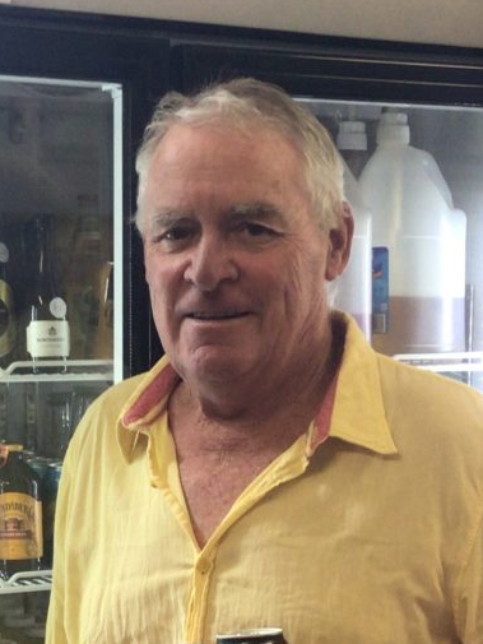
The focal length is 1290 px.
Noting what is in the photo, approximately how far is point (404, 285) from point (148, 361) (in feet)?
1.96

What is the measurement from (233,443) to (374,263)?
0.89 metres

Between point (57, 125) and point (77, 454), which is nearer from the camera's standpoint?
point (77, 454)

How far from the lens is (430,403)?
1.37 m

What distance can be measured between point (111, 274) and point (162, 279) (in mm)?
778

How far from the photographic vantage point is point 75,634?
149 cm

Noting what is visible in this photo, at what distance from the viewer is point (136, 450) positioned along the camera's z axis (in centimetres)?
148

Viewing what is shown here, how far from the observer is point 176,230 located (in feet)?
4.59

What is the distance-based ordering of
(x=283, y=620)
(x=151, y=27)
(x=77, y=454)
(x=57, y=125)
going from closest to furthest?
(x=283, y=620), (x=77, y=454), (x=151, y=27), (x=57, y=125)

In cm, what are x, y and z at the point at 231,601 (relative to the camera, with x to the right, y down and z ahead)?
(-1, 28, 129)

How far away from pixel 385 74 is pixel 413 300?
16.7 inches

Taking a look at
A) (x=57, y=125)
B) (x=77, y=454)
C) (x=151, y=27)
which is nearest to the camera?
(x=77, y=454)

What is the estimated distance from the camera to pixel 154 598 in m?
1.34

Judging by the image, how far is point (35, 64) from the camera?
178cm

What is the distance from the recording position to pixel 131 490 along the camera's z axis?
1433mm

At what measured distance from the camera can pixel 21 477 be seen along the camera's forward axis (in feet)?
6.91

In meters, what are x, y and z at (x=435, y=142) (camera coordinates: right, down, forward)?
(0.35, -0.32, 2.43)

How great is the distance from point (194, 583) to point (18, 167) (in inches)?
42.4

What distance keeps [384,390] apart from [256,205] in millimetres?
238

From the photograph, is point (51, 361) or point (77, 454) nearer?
point (77, 454)

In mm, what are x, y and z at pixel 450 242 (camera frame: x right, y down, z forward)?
(364, -135, 2306)

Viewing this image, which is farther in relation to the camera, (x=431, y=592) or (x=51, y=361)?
(x=51, y=361)

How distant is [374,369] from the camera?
140 cm
